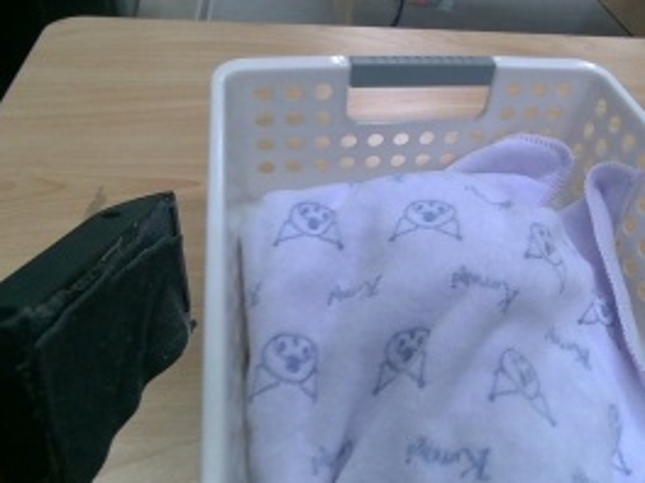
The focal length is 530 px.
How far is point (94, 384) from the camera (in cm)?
6.4
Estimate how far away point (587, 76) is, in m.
0.295
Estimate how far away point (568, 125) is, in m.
0.313
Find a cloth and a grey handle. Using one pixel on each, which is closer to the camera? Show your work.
Cloth: at (448, 379), depth ≈ 18.0 cm
Grey handle: at (377, 71), depth ≈ 26.9 cm
Depths: 18.0 < 26.9
Closer: cloth
